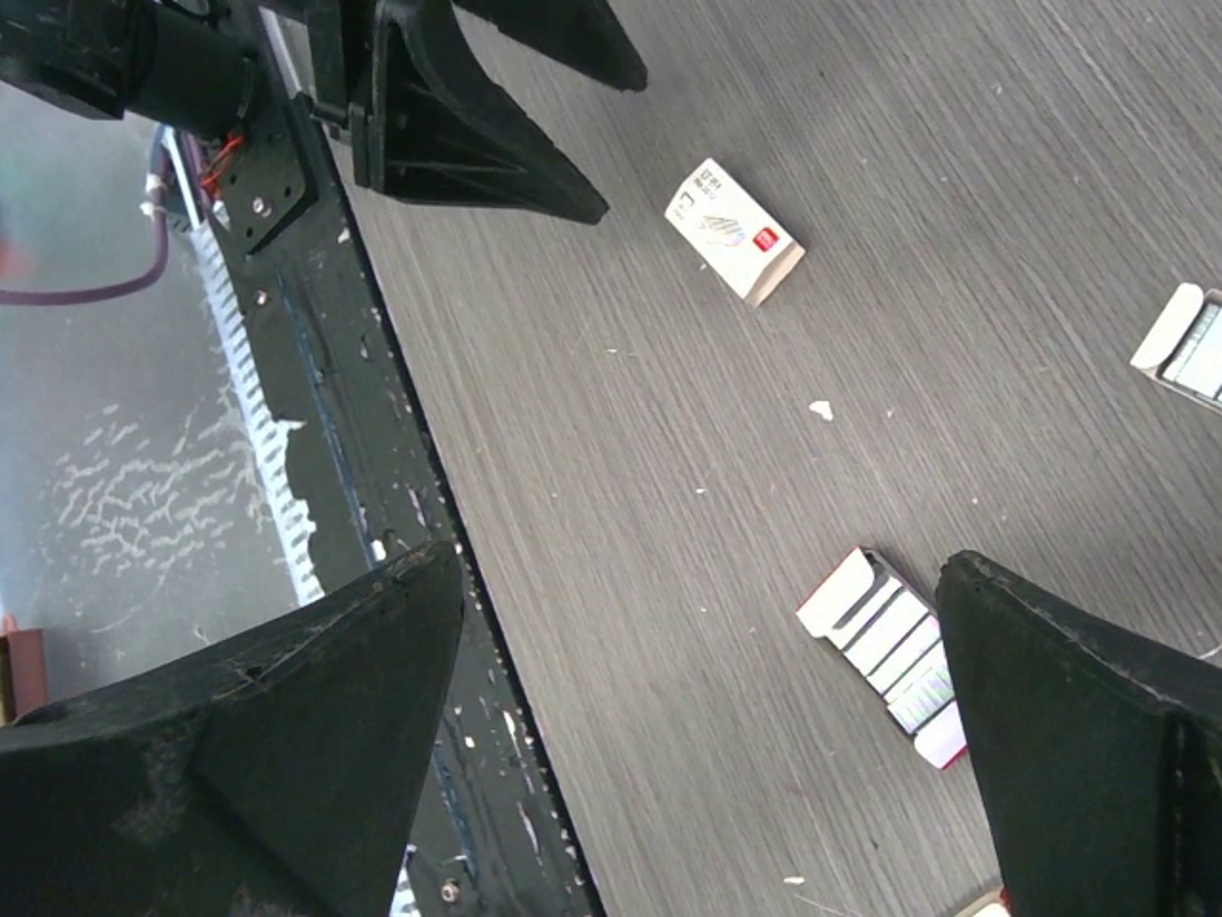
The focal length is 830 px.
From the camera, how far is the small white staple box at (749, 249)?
0.321 metres.
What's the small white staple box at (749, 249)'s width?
0.029 metres.
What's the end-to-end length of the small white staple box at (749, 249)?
0.057 metres.
